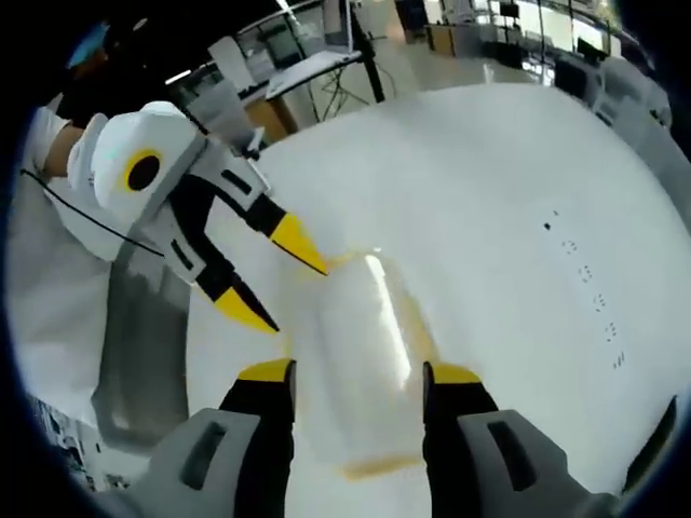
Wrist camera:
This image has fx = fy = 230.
In this image, the depth of pixel [238, 360] is roughly twenty-six centimetres.
Pixel [442, 225] lies at roughly twenty-seven centimetres from the camera.
Along the camera's viewing axis, pixel [497, 273] is twenty-two centimetres out.
Between pixel [398, 204] and pixel [511, 108], the greater distance from the camera belongs to pixel [511, 108].
In this photo, of pixel [427, 244] and pixel [294, 203], the one closer to the camera is pixel [427, 244].
